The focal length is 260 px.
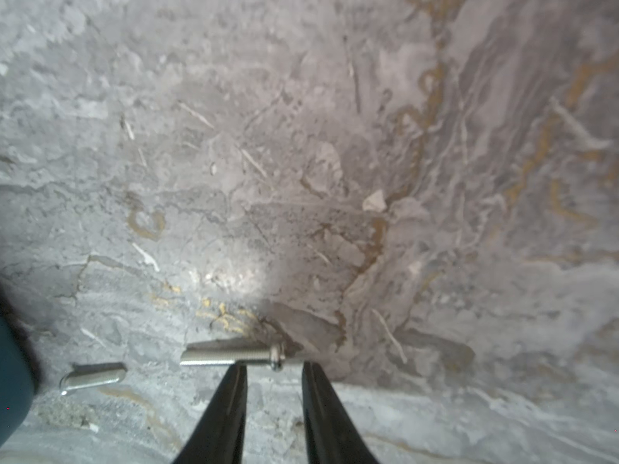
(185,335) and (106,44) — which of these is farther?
(185,335)

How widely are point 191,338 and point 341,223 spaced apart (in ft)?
0.246

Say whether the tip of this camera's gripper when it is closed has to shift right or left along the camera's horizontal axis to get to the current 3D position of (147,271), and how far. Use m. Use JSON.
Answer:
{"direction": "left", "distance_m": 0.050}

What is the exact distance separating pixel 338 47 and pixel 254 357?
0.097 meters

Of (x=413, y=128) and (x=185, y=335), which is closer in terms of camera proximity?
(x=413, y=128)

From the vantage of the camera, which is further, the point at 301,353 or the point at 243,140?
the point at 301,353

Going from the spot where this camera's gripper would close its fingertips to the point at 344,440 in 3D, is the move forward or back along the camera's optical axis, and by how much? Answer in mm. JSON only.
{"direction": "back", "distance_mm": 30}

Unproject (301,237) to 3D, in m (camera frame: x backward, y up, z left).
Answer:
(-0.082, -0.002, 0.003)

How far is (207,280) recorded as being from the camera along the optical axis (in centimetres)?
9.1

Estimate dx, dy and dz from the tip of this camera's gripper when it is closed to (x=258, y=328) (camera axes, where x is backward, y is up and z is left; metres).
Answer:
(-0.002, 0.016, 0.008)

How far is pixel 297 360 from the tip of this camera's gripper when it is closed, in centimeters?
0.9

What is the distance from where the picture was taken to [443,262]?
0.268 feet

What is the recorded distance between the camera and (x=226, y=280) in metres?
0.090

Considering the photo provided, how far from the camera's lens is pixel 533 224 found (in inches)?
2.99

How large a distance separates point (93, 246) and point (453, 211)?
12.3cm

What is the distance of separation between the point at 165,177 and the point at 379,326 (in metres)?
0.084

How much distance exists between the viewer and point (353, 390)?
0.337 feet

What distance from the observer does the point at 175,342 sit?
0.339 ft

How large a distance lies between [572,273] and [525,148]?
0.036 metres

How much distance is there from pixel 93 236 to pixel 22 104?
4.5 cm

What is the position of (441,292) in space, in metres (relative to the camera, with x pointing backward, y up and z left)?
(-0.085, -0.017, -0.039)

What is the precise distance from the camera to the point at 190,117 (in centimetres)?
7.2

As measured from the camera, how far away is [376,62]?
0.213 feet

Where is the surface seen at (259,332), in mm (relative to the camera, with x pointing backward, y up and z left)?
(-97, -36, 19)

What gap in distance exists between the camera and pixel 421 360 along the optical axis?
9.5 centimetres
